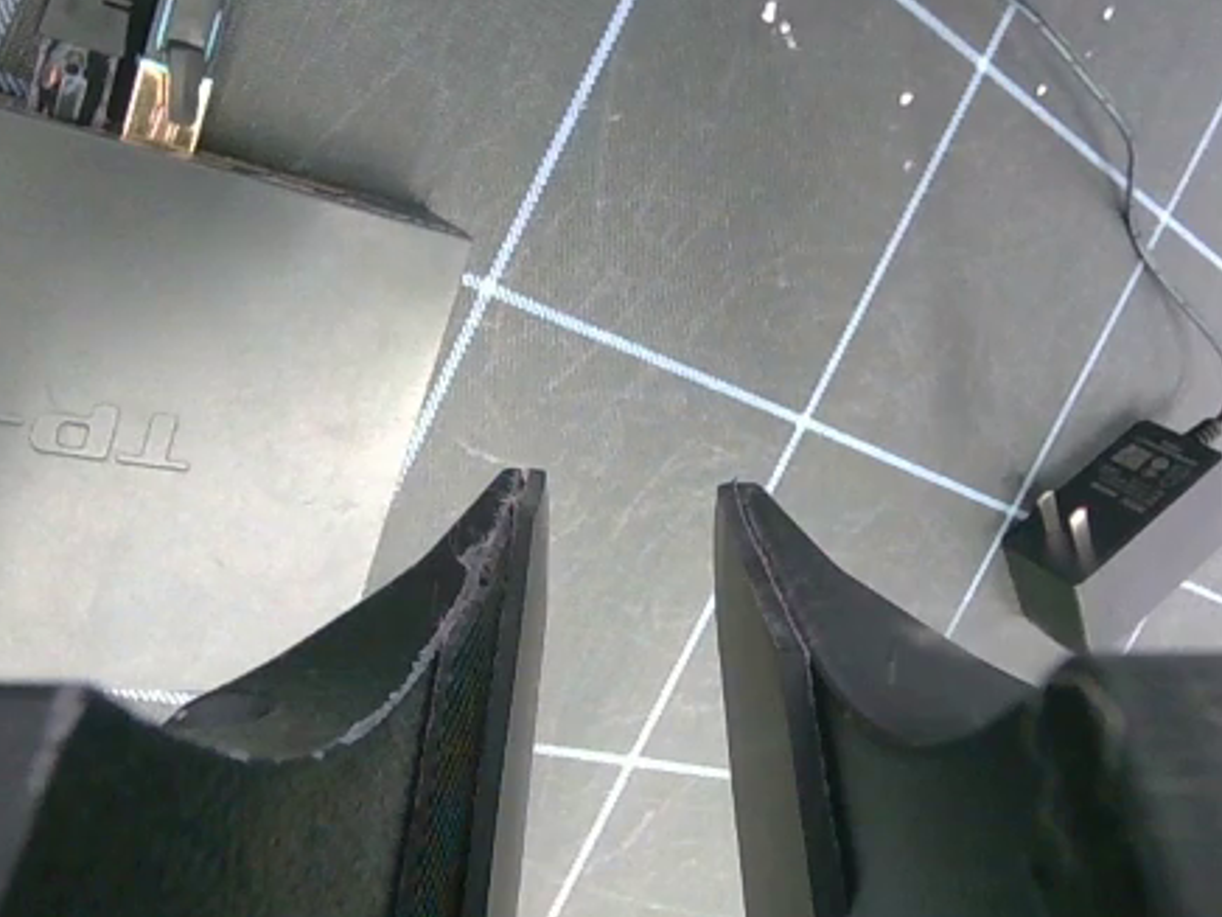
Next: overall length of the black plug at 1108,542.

About 9.0 cm.

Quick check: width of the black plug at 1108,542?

About 5.1 cm.

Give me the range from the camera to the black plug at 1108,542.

About 35.3 cm.

